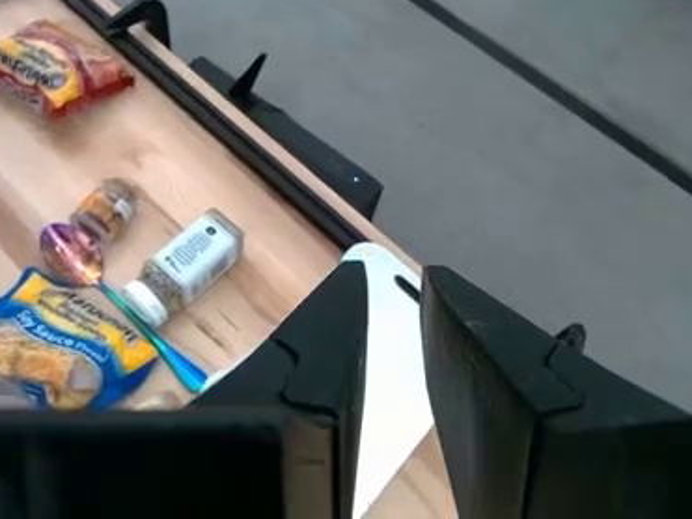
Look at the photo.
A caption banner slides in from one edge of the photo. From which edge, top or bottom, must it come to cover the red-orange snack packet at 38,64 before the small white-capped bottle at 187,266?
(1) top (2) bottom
(1) top
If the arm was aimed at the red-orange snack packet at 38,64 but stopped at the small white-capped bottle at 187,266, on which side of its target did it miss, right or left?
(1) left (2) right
(2) right
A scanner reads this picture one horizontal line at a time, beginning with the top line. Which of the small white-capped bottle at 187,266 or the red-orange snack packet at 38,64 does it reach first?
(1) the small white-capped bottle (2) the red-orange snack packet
(2) the red-orange snack packet
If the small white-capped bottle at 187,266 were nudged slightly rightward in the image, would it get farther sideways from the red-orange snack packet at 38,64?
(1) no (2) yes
(2) yes
